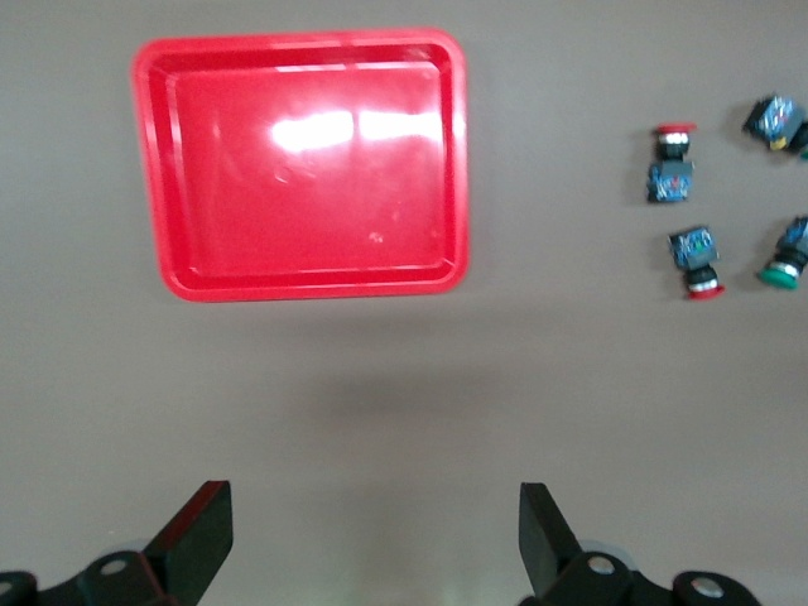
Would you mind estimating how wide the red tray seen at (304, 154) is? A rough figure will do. 13 inches
